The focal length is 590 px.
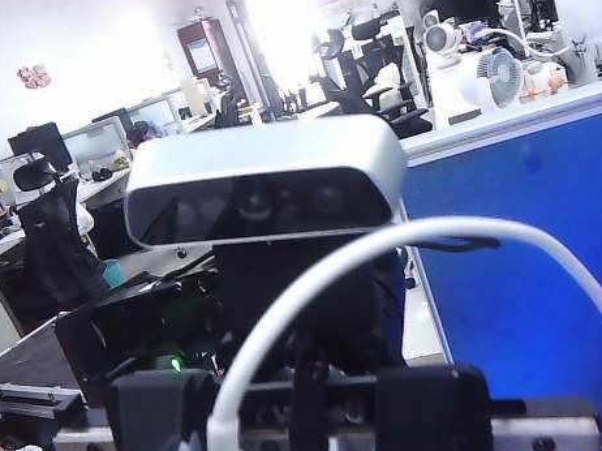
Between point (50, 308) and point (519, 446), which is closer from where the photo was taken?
point (519, 446)

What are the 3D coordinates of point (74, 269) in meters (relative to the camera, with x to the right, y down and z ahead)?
(-1.158, 0.223, 3.083)

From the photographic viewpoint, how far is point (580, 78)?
227.6 cm

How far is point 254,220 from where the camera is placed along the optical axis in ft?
0.515

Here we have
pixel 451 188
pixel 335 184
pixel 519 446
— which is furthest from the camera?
pixel 451 188

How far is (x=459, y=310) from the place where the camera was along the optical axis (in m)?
0.627

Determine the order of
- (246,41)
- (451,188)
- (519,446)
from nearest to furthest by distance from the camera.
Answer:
(519,446), (451,188), (246,41)

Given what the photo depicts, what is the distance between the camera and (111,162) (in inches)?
183.01

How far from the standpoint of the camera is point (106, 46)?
5.416 m

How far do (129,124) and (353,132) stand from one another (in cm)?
493.5

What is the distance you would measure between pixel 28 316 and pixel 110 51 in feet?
10.484

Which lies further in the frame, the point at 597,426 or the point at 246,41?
the point at 246,41

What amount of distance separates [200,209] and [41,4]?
5.431 m

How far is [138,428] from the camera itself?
6.95 inches

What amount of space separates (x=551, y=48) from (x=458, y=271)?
223.9cm

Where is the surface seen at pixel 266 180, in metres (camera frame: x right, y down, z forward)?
(-0.009, -0.011, 0.146)

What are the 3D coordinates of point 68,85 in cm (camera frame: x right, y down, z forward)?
(-189.8, -114.6, 488.3)

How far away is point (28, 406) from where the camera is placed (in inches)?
78.80

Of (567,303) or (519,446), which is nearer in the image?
(519,446)

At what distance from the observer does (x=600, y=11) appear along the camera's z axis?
2232mm

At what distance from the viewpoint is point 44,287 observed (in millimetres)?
3004

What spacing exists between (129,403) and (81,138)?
471.4 cm

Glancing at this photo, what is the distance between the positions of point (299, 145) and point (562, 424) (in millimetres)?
104
